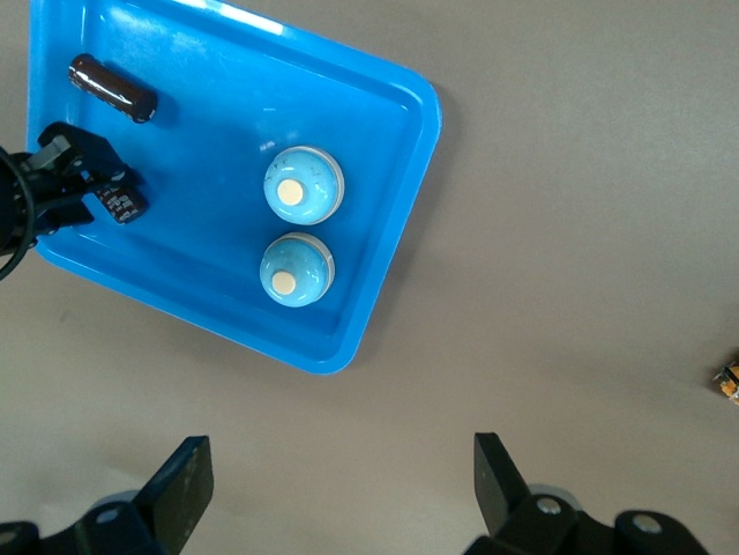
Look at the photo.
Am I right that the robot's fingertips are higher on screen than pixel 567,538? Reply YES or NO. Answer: YES.
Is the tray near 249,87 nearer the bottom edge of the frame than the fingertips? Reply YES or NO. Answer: NO.
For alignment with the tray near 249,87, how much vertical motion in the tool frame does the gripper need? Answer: 19.2 centimetres up.
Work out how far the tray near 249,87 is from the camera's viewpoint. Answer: Around 36.2 centimetres.
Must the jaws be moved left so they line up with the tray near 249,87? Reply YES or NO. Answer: YES
